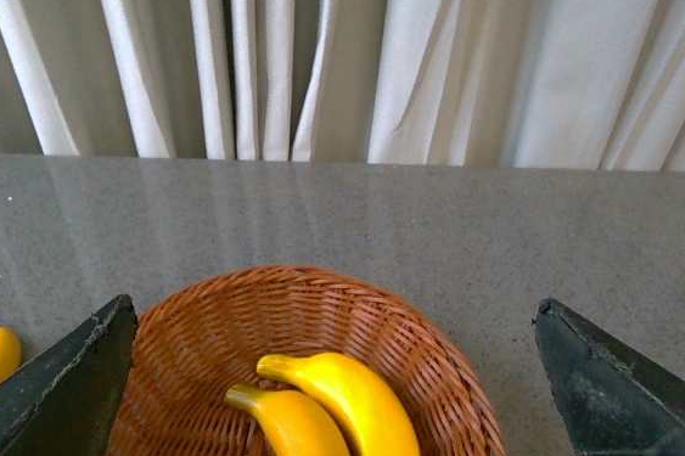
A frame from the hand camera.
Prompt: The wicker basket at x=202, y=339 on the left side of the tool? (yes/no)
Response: yes

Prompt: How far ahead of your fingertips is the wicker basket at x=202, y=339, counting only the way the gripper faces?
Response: 6.7 in

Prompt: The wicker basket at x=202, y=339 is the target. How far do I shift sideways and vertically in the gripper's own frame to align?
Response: 2.9 in left; 7.2 in down

